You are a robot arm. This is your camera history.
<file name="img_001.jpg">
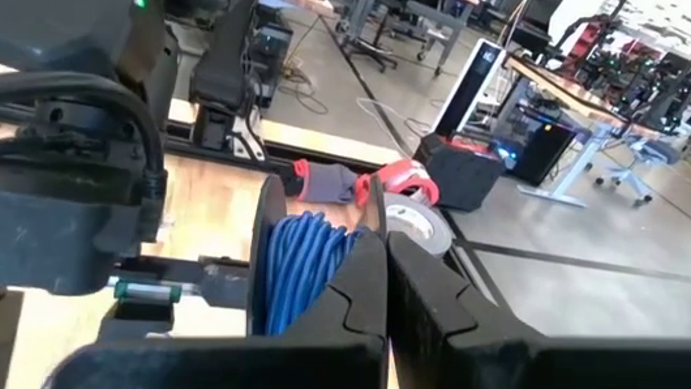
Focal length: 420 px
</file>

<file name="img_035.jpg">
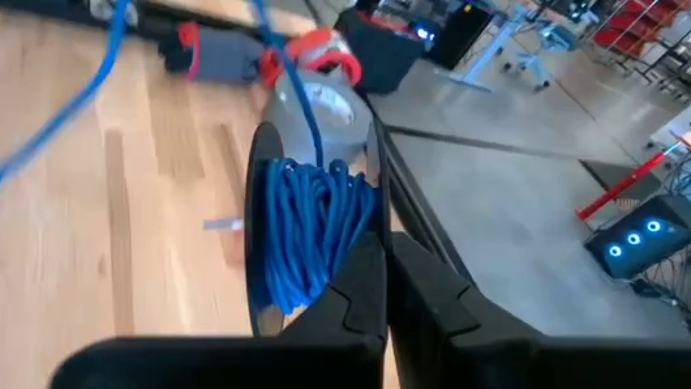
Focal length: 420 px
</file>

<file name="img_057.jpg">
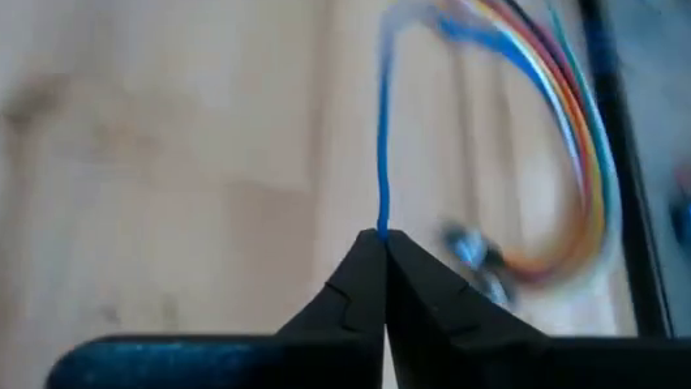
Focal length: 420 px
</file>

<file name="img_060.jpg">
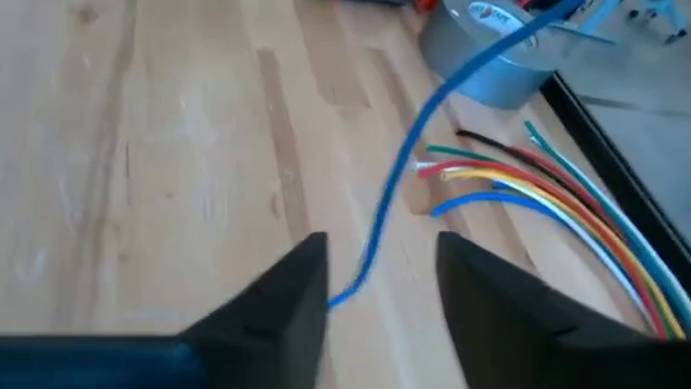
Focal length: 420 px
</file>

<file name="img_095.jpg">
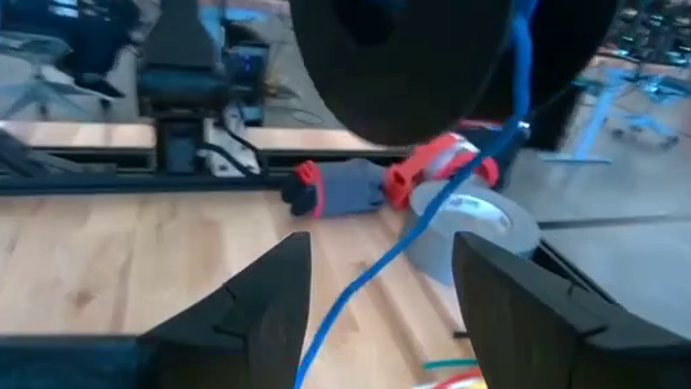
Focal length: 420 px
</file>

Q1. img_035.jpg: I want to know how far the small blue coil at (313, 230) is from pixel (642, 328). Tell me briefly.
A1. Estimated: 2.85 m.

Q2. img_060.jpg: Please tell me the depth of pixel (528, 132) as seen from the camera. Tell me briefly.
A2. 0.40 m.

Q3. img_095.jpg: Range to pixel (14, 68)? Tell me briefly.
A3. Pixel (14, 68) sits about 2.42 m away.

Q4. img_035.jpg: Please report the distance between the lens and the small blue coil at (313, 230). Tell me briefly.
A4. 0.12 m.

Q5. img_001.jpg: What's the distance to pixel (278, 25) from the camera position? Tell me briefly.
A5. 2.43 m.

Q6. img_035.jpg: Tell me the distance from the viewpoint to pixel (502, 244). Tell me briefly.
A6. Roughly 2.21 m.

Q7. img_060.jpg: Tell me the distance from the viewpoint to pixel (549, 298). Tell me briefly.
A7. Close to 0.07 m.

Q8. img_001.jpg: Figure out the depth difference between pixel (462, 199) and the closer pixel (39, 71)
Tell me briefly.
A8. It's 2.41 m deeper.

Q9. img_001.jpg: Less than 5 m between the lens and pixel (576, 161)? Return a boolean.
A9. True

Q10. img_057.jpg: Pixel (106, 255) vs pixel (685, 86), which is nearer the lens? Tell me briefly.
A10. Pixel (106, 255), by the look of it.

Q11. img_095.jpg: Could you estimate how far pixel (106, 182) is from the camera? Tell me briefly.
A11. It's about 0.43 m away.

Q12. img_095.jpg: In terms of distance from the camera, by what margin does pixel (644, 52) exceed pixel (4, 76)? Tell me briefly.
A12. 0.72 m more distance.

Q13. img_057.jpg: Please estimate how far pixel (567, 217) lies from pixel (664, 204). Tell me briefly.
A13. ~2.66 m

